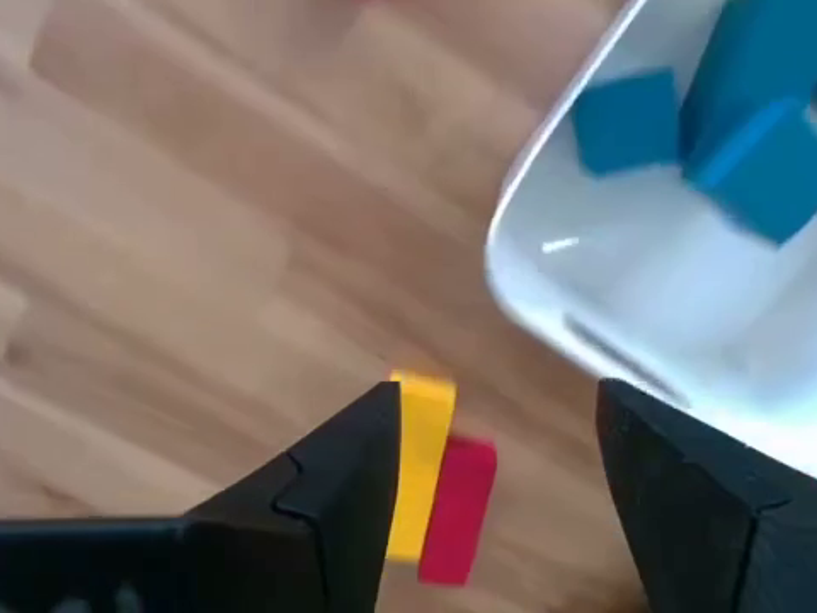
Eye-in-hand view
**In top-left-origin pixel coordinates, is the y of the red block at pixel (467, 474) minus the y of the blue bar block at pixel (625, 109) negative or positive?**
positive

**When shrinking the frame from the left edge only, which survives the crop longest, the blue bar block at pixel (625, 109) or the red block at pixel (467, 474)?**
the blue bar block

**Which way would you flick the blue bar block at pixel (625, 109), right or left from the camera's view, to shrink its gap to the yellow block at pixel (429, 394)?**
left

